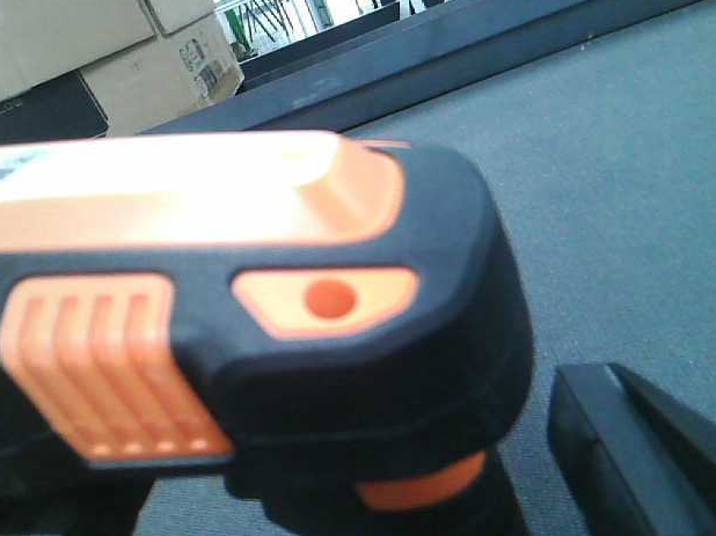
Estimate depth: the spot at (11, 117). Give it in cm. It's 68.0 centimetres away.
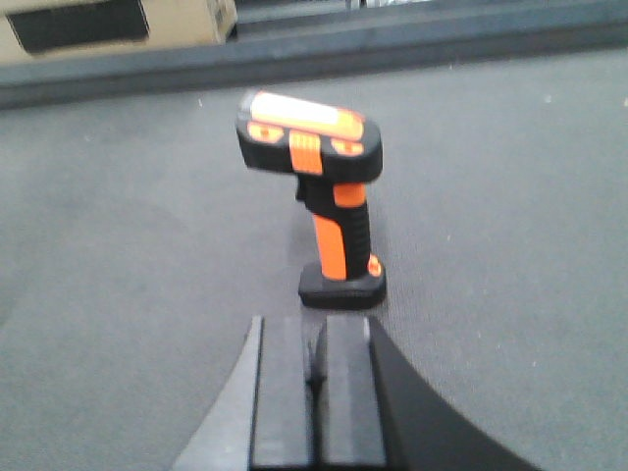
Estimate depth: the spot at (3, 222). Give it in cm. It's 59.9 centimetres away.
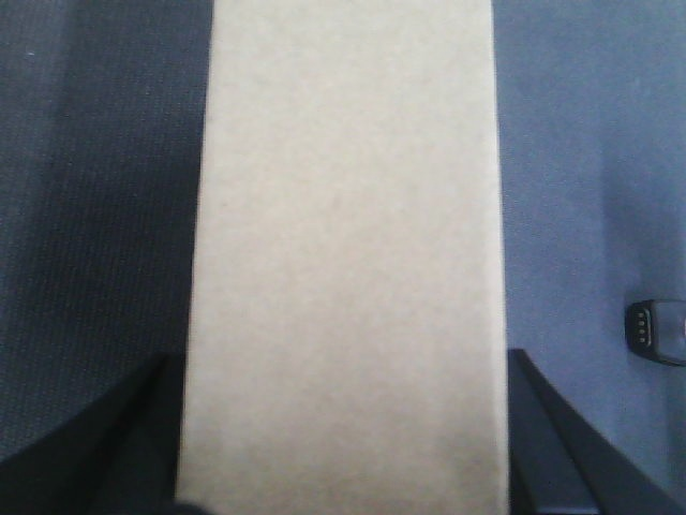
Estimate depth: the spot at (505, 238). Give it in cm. It's 29.3 centimetres away.
